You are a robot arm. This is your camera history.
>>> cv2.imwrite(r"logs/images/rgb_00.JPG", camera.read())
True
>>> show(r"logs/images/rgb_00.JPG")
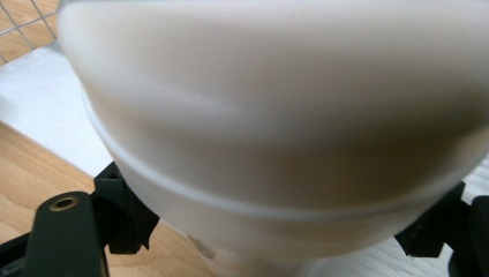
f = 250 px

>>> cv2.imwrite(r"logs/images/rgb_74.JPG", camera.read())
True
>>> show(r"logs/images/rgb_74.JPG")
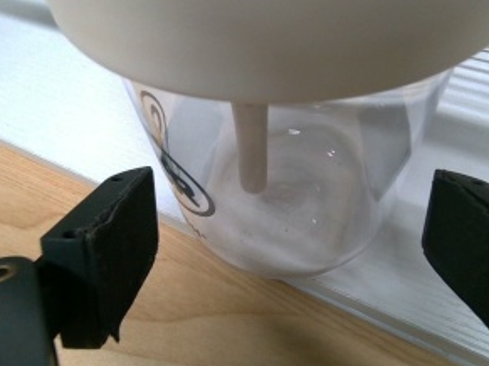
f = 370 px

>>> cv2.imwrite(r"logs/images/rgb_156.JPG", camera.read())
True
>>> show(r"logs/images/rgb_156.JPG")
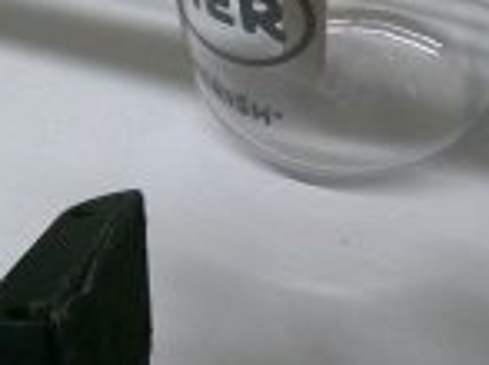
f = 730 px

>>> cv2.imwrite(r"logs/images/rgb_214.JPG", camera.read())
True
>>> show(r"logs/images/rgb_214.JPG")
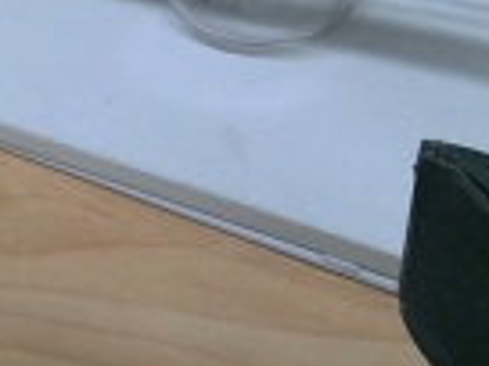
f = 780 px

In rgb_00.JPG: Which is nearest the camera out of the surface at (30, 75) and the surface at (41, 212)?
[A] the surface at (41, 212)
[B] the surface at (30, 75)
A
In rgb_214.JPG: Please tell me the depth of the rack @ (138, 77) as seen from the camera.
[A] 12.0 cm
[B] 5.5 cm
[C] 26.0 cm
C
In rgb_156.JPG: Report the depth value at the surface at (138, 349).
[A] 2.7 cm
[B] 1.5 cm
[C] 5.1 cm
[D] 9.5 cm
D
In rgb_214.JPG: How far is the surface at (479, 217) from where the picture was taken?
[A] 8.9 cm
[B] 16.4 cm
A
